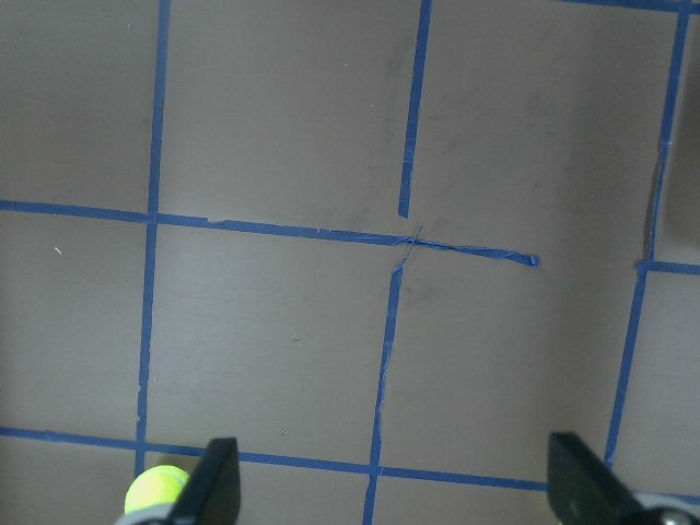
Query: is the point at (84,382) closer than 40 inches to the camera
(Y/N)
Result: Y
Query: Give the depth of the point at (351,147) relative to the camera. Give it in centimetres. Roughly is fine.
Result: Approx. 48 centimetres
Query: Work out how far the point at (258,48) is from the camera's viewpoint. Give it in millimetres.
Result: Approx. 475 millimetres
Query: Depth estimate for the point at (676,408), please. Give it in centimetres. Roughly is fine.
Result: Approx. 51 centimetres
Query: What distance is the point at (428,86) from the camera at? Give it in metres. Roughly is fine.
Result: Approx. 0.48 metres
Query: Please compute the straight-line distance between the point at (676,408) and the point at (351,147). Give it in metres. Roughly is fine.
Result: Approx. 0.42 metres
